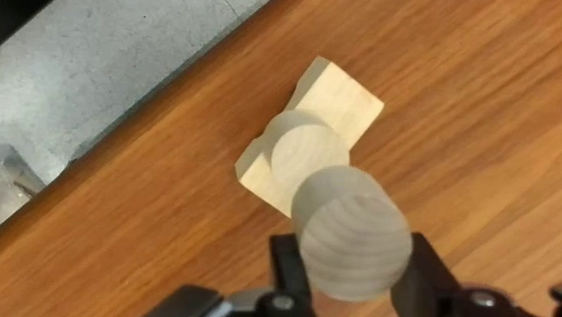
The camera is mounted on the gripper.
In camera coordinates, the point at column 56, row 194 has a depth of 272 millimeters.
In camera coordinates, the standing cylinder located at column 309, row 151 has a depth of 217 millimeters.
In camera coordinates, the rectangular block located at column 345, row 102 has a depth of 245 millimeters.
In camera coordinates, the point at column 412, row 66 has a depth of 271 millimeters.
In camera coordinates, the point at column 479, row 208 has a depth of 294 millimeters.
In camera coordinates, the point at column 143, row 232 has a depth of 277 millimeters.
